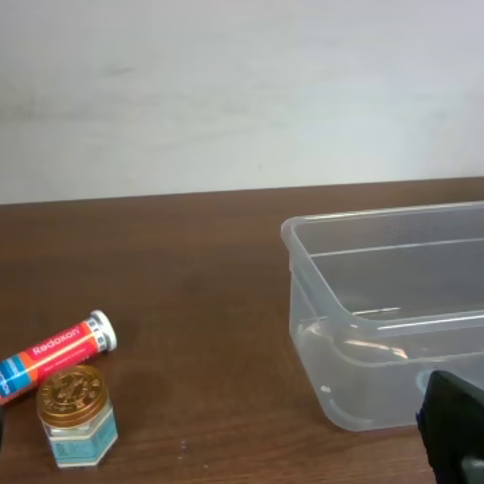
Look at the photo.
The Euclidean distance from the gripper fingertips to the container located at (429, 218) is 305mm.
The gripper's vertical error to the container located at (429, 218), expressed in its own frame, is 61mm down.
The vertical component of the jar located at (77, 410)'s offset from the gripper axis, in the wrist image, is 118mm down.
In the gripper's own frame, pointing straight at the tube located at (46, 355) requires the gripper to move down.
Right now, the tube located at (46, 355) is 250mm from the gripper tips.
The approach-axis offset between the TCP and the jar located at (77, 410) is 105mm.
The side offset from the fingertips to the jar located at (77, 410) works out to 76mm to the left.
